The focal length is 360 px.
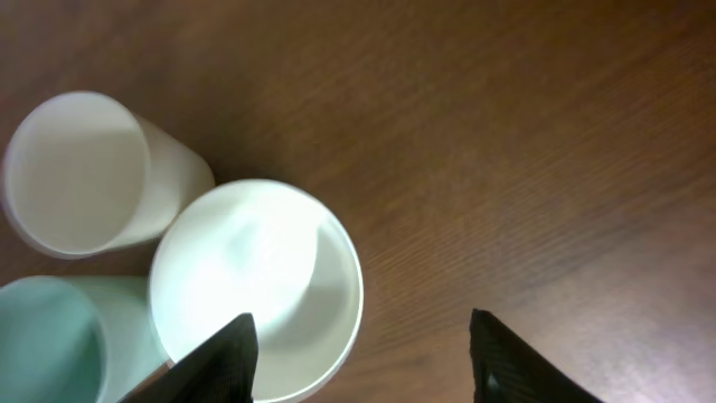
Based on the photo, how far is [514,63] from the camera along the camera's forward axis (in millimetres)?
236

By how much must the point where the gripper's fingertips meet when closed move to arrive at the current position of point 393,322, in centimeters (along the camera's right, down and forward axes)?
(2.5, 4.3, 13.6)

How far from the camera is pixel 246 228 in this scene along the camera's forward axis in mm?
241

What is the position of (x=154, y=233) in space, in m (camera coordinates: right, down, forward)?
(-0.110, 0.018, 0.199)

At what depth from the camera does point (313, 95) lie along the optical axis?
0.817 ft

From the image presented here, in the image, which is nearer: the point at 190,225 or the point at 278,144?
the point at 190,225

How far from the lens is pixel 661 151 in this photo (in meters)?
0.222

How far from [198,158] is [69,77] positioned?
0.445 ft

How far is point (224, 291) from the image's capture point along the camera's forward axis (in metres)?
0.240

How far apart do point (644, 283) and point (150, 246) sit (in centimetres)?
32.0

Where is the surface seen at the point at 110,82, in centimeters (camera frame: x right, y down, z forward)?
(-18.2, -8.8, 26.8)

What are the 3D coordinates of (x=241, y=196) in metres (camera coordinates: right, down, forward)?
(-0.066, -0.002, 0.209)

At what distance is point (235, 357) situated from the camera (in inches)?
3.13

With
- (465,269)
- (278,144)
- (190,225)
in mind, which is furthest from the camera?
(278,144)

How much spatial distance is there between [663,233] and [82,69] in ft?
1.362

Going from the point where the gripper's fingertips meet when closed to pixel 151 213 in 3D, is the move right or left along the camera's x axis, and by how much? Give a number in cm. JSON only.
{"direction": "left", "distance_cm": 10.3}

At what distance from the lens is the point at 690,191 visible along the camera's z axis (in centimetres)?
21.8

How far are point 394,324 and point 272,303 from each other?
8.1cm

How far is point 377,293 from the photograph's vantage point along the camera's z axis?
0.764 ft

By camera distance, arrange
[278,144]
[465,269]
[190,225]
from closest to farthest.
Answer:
1. [190,225]
2. [465,269]
3. [278,144]

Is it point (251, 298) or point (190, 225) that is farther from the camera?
point (251, 298)

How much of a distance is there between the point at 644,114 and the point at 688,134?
2.7cm

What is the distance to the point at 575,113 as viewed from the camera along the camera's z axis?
229 mm

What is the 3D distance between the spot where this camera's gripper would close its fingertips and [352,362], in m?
0.153

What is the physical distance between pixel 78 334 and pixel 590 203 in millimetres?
317

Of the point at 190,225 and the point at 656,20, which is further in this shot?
the point at 656,20

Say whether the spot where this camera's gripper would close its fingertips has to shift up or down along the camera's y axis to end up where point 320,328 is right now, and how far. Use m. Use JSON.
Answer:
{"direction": "down", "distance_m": 0.046}
